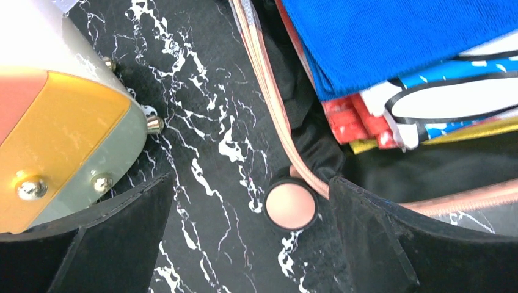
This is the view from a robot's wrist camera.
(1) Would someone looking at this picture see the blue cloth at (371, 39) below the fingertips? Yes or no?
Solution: no
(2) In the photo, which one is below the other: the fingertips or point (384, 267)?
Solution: point (384, 267)
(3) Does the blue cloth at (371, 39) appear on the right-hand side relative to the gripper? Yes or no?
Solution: yes
